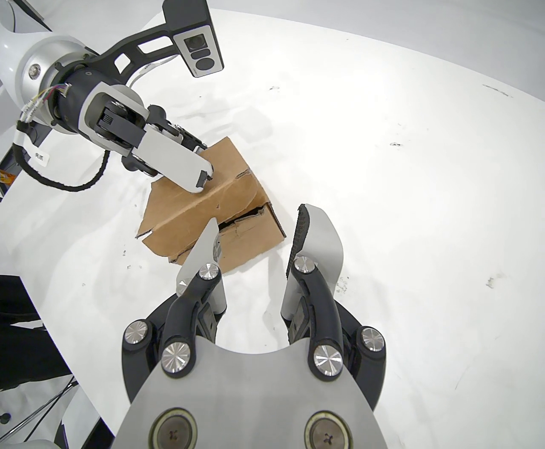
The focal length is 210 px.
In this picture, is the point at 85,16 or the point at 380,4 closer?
the point at 380,4

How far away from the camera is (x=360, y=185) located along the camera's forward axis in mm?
216

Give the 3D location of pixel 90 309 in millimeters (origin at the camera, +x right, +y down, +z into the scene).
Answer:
(-215, 117, 255)

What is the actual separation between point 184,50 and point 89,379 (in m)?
0.367

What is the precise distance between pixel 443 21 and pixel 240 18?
32.3cm

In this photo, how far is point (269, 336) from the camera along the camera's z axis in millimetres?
197

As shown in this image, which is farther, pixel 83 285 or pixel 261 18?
pixel 261 18

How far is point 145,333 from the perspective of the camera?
0.229 ft

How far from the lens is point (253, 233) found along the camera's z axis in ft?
0.562

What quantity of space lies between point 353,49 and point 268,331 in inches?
14.71

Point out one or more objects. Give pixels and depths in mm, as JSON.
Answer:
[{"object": "white table", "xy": [404, 191], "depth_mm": 203}, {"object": "carton", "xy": [239, 190], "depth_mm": 132}]

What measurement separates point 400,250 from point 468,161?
0.406ft

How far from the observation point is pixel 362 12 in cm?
28.5

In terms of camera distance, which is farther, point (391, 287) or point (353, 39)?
point (353, 39)

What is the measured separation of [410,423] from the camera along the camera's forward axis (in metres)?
0.150

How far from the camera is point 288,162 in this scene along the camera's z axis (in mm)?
244

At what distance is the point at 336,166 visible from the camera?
22.8cm

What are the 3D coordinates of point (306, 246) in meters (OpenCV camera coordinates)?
(0.021, 0.013, 0.095)
